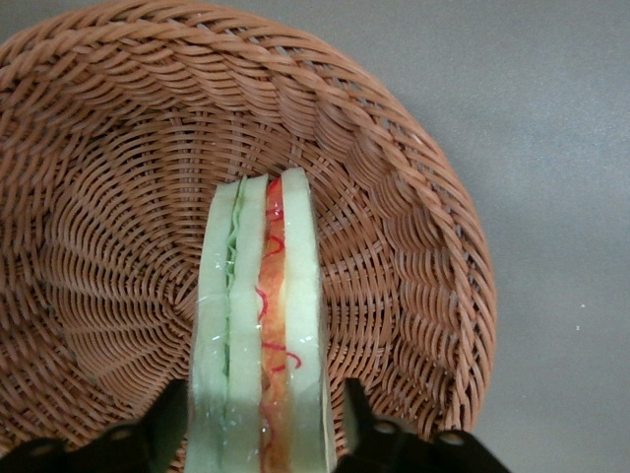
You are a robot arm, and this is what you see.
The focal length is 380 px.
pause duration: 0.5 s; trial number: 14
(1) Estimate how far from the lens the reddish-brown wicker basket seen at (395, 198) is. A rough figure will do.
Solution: 0.17 m
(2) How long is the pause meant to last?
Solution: The pause lasts 0.5 s.
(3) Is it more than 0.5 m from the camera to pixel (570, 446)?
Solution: No
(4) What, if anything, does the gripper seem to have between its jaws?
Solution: A wrapped sandwich
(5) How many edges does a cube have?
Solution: Twelve edges
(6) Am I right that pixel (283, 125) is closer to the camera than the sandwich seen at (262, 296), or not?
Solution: No
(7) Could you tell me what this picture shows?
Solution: A wrapped sandwich sits between two dark gripper jaws over a round brown wicker basket on a grey surface.
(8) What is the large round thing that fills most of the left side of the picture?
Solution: A brown wicker basket
